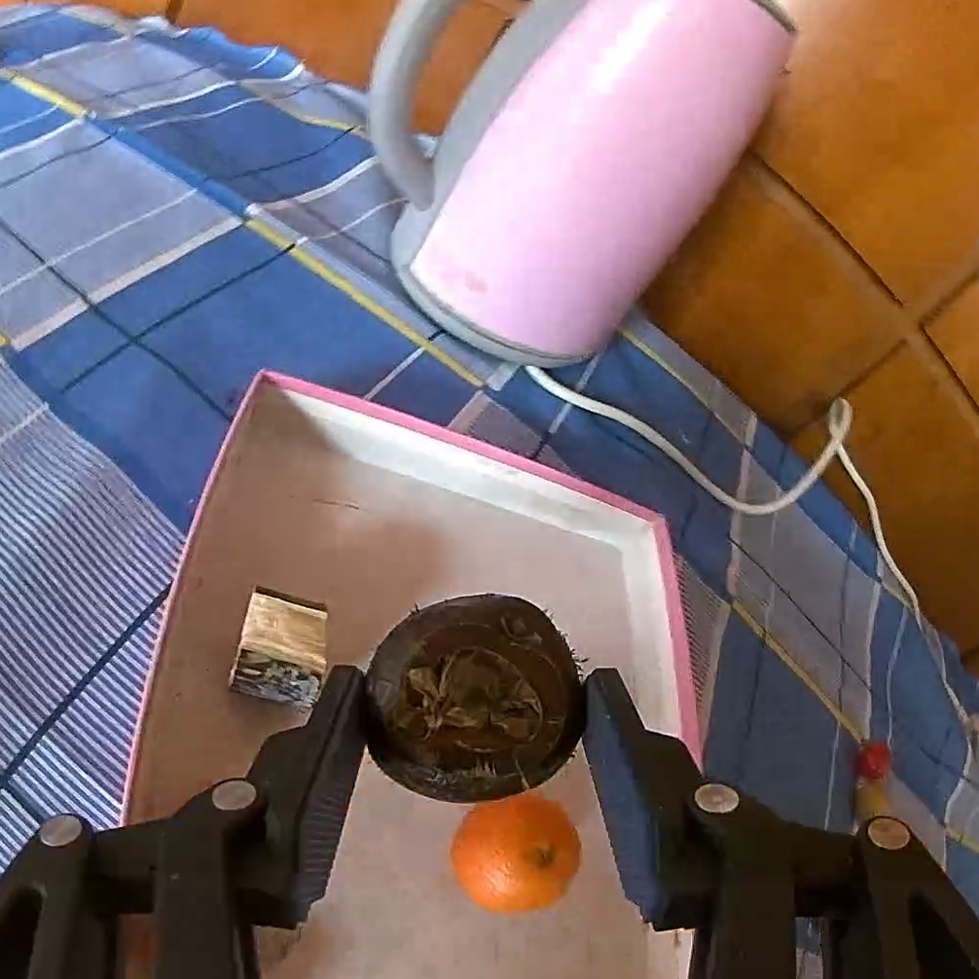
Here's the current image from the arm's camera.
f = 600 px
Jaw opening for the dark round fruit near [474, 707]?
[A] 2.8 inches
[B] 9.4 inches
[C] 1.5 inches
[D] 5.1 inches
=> C
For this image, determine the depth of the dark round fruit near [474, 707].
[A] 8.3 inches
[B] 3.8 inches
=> B
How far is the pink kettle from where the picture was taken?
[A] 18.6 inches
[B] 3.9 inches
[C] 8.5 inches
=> C
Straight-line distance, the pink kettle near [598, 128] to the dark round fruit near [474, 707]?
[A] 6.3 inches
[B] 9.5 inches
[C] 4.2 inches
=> B
